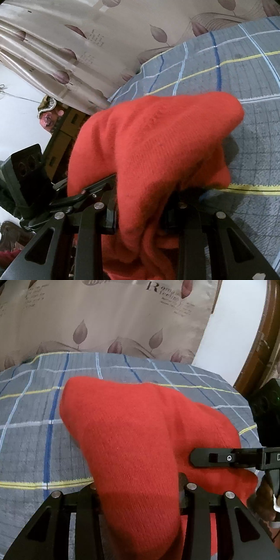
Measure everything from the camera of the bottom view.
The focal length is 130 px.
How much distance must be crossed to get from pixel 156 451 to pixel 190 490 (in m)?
0.034

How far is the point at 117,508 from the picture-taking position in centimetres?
6.0

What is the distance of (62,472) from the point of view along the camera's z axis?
0.436ft

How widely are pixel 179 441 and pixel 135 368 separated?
0.351 meters

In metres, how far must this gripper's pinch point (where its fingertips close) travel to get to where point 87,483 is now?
0.071

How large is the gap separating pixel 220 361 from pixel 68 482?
855mm

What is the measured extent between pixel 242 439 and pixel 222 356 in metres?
0.574

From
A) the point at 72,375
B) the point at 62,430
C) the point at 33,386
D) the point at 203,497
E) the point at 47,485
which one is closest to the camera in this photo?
the point at 203,497

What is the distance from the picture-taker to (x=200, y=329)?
0.455 m

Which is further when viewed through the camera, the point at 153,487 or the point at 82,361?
the point at 82,361

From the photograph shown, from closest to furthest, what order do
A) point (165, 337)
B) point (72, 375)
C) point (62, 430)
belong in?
point (62, 430), point (72, 375), point (165, 337)

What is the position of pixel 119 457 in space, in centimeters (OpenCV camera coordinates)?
(-1.1, 2.0, 6.9)

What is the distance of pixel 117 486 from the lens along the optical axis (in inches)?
2.51

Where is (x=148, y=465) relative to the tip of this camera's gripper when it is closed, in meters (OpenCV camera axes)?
(0.003, -0.015, -0.059)

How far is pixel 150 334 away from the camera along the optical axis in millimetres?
428

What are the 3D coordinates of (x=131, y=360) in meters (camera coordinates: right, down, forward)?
(-0.031, -0.219, 0.454)

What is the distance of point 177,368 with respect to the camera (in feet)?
1.680

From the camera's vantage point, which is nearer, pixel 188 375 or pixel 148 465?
pixel 148 465

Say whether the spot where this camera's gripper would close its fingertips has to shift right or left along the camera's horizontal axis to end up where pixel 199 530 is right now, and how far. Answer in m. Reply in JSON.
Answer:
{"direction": "right", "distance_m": 0.025}

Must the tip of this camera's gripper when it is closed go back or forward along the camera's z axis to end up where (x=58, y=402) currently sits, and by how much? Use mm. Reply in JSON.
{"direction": "forward", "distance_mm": 92}

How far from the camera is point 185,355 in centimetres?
55.3

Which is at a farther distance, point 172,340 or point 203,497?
point 172,340

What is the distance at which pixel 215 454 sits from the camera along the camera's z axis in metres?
0.110

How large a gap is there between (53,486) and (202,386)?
0.515 meters

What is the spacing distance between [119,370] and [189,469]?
0.345m

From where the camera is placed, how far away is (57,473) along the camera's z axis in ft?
0.425

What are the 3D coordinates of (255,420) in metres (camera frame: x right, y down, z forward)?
(0.230, -0.001, 0.191)
